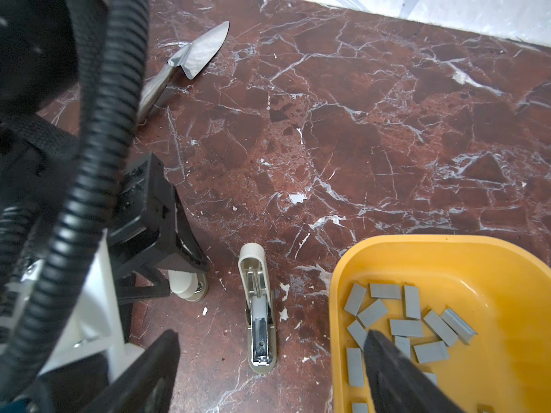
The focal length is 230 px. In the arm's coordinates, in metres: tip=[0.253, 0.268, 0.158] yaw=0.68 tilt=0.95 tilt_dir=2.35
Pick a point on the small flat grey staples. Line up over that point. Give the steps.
Small flat grey staples: at (407, 327)
Going straight down, the gripper lands at: (287, 337)
Offset right in the picture ≈ 0.110 m
Offset up in the picture ≈ 0.007 m
Picture right, in the arm's axes = (cos(yaw), sin(yaw)) = (cos(0.68), sin(0.68)) = (0.778, 0.629)
Picture up, in the arm's axes = (-sin(yaw), cos(yaw)) = (-0.629, 0.778)
Move = offset right * picture right + offset up * picture up = 0.110 * (0.778, 0.629) + 0.007 * (-0.629, 0.778) = (0.081, 0.075) m
Goal = tip + move = (0.253, 0.268) + (0.081, 0.075) = (0.334, 0.343) m
Length of the move = sqrt(0.081^2 + 0.075^2) = 0.110 m
Already lined up (within 0.02 m)? 0.110 >= 0.02, so no
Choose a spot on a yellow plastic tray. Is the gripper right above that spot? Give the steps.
Yellow plastic tray: at (412, 238)
Going straight down, the gripper lands at: (287, 337)
Offset right in the picture ≈ 0.107 m
Offset up in the picture ≈ 0.066 m
Picture right, in the arm's axes = (cos(yaw), sin(yaw)) = (cos(0.68), sin(0.68)) = (0.778, 0.629)
Picture up, in the arm's axes = (-sin(yaw), cos(yaw)) = (-0.629, 0.778)
Move = offset right * picture right + offset up * picture up = 0.107 * (0.778, 0.629) + 0.066 * (-0.629, 0.778) = (0.042, 0.119) m
Goal = tip + move = (0.253, 0.268) + (0.042, 0.119) = (0.295, 0.387) m
Length of the move = sqrt(0.042^2 + 0.119^2) = 0.126 m
Lined up (within 0.02 m)? 0.126 >= 0.02, so no
